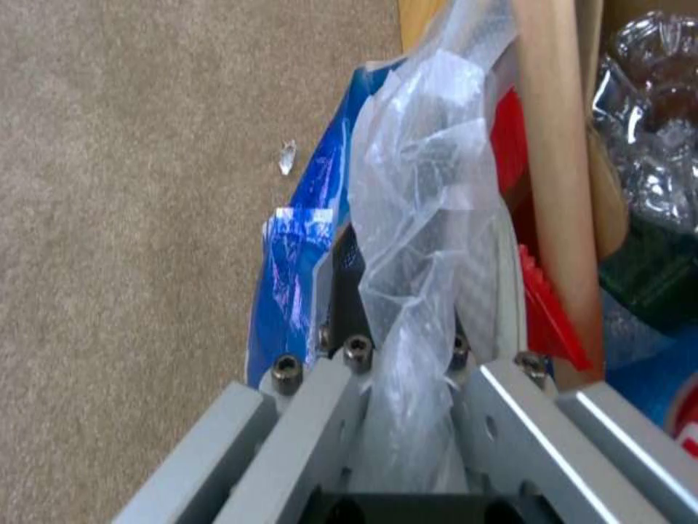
At what distance from the camera does the surface at x=190, y=168 appear? (in millimetres) Around 412 millimetres
What depth would a depth sensor at the camera report for the surface at x=46, y=241? (in millimetres) Around 360 millimetres
Tell me the distance between the camera and the surface at x=92, y=314. (in millimetres) Around 348 millimetres
From where this photo was taken, how far away is the surface at x=251, y=58? (in millimetres) Around 473 millimetres
From the viewpoint of this shot, is the surface at x=240, y=76 under 1100 millimetres away? (yes/no) Yes
